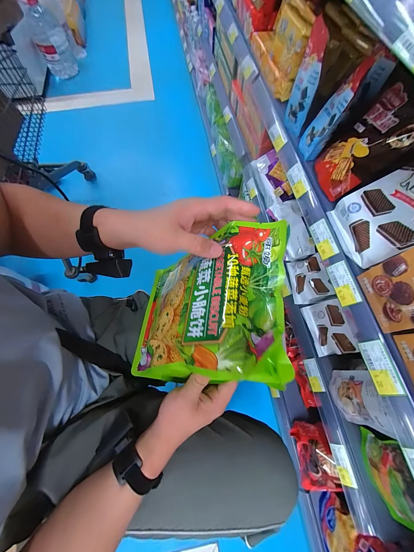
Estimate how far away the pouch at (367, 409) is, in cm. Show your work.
Opposite edges: (359, 370), (394, 439)
Actual size: about 17.5 cm
Size in the image = sqrt((394 - 359)^2 + (439 - 370)^2) = 77 px
Focal length: about 220 px
Depth = focal length * actual size / size in the image = 220 * 17.5 / 77 = 50.0 cm
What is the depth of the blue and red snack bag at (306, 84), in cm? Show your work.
Opposite edges: (326, 25), (289, 133)
Actual size: about 26.2 cm
Size in the image = sqrt((326 - 289)^2 + (133 - 25)^2) = 114 px
Depth = focal length * actual size / size in the image = 220 * 26.2 / 114 = 50.6 cm
